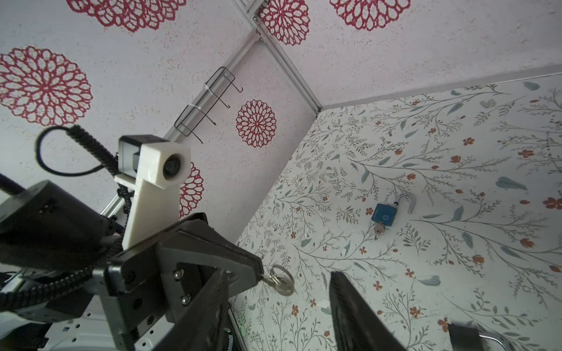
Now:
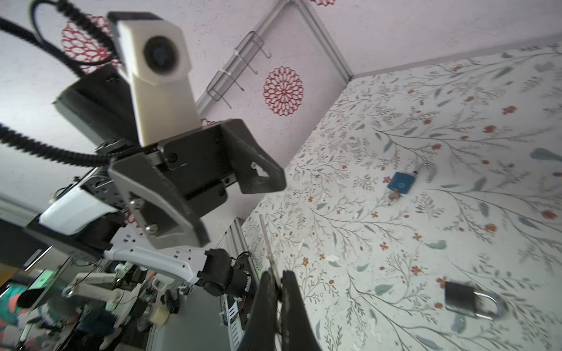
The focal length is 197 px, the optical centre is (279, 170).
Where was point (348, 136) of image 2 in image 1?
[324, 166]
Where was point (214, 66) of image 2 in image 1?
[183, 101]
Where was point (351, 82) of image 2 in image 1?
[321, 113]
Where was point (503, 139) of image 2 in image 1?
[469, 168]
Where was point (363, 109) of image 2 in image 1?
[336, 139]
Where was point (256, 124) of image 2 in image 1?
[230, 157]
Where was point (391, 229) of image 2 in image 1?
[382, 266]
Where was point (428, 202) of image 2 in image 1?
[413, 234]
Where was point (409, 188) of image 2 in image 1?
[393, 219]
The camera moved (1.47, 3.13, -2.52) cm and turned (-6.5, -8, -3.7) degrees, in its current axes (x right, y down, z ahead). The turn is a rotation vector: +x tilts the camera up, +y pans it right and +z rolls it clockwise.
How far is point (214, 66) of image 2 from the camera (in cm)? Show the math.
In image 1: (183, 101)
Lens distortion: small, but non-square pixels can throw off triangulation
Depth ≈ 66.1 cm
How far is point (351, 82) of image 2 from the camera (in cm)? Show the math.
In image 1: (321, 113)
Lens distortion: small
Without the rotation = (321, 113) rotated by (6.5, 8, 3.7) degrees = (358, 89)
Shift in x = 358 - 351 = 7 px, too small to triangulate
Depth ≈ 76.7 cm
